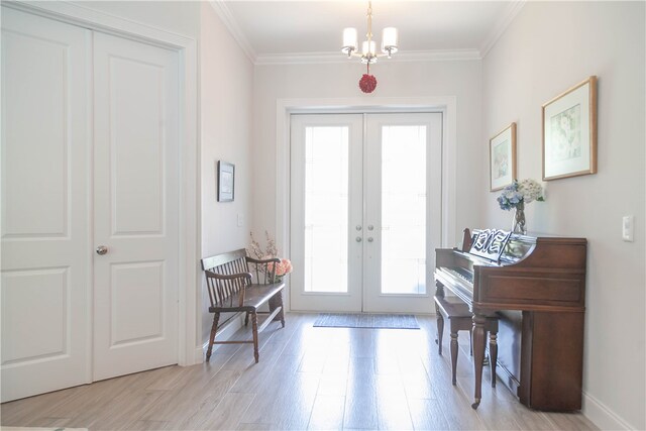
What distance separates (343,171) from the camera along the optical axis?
4.29m

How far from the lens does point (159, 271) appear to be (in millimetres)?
2729

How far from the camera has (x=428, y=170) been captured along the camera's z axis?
13.8ft

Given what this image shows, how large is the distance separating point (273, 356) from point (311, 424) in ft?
3.34

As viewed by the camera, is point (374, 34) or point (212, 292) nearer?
point (212, 292)

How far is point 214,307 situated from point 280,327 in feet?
3.47

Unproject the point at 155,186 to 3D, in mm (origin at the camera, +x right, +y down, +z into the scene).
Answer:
(-1199, -210, 2703)

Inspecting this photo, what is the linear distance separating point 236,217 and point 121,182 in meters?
1.26

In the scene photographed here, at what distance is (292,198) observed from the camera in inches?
171

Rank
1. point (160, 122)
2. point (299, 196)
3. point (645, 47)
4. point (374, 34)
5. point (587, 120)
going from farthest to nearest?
point (299, 196), point (374, 34), point (160, 122), point (587, 120), point (645, 47)

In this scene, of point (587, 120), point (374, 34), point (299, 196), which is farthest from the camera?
point (299, 196)

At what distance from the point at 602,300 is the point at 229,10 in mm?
3412

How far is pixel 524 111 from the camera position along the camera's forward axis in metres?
2.91

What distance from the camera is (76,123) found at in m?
2.43

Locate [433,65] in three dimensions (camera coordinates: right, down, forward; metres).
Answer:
(1.19, -1.62, 4.05)

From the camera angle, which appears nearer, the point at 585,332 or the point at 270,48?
the point at 585,332

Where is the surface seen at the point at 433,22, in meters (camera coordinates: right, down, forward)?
(1.00, -1.74, 3.41)

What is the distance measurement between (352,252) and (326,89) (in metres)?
1.84

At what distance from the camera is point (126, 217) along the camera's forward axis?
103 inches

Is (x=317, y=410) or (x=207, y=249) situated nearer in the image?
(x=317, y=410)

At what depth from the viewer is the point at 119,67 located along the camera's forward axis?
2576 millimetres

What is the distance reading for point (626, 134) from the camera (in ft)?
5.89

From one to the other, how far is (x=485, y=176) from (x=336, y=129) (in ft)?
5.49
